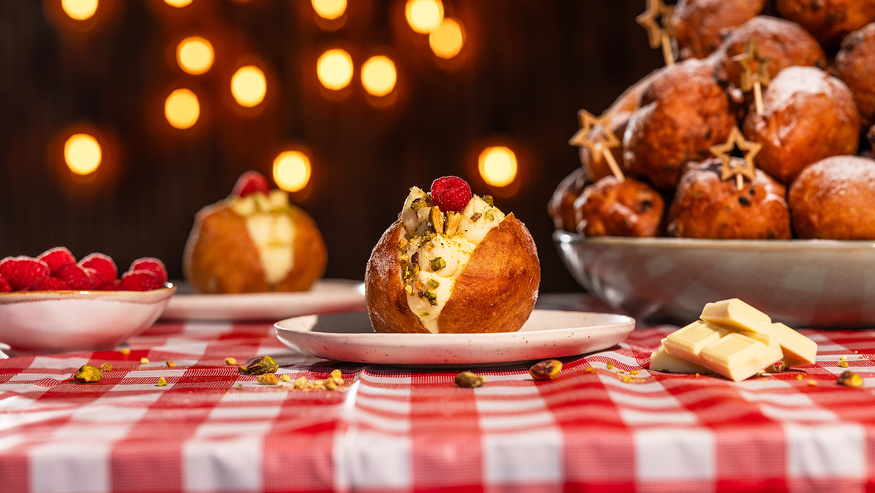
Looking at the whipped cream filling near <438, 251> and the wooden star skewer near <753, 73>, the camera sits closer to the whipped cream filling.
Looking at the second white plate near <452, 347> and the glazed doughnut ball near <677, 122>, what sits nearer the lens is the second white plate.
Taking its longest dimension, the second white plate near <452, 347> measures about 157mm.
